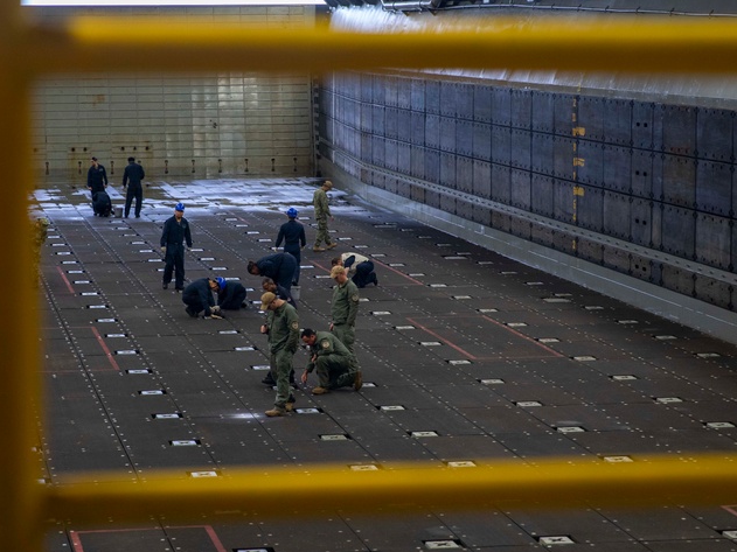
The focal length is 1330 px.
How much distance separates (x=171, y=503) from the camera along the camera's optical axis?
188cm

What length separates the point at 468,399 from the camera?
16332 millimetres

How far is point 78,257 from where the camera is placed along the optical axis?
26961 millimetres

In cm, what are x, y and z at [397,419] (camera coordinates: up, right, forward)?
(-165, 33, 1546)

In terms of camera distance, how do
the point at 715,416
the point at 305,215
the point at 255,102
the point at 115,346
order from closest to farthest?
1. the point at 715,416
2. the point at 115,346
3. the point at 305,215
4. the point at 255,102

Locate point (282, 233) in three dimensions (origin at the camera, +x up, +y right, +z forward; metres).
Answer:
(0.73, -1.50, 23.05)

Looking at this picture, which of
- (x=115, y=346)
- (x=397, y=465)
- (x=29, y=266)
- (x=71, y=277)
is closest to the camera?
(x=29, y=266)

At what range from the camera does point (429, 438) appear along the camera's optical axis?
48.1ft

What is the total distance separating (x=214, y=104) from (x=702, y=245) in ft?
86.9

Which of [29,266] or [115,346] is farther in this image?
[115,346]

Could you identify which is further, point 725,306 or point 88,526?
point 725,306

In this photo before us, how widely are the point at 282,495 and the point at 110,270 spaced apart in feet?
79.0

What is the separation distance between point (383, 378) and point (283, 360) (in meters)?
2.39

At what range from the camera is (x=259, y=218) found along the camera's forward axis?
3337 cm

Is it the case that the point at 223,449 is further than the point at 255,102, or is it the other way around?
the point at 255,102

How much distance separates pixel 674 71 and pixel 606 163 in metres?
21.6

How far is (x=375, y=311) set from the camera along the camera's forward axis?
71.2ft

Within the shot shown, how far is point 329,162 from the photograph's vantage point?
42328 mm

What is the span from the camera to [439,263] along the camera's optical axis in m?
26.6

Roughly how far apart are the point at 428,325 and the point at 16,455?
745 inches

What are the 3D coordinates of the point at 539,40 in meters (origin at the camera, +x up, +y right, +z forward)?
(0.33, 0.24, 1.89)

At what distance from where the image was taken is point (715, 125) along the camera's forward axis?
64.6ft

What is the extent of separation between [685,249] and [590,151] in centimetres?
347
